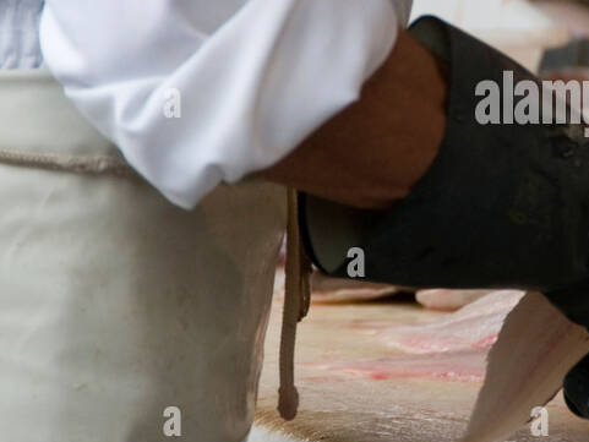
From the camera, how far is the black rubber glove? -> Around 137 centimetres
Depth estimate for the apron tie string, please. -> Around 149 centimetres
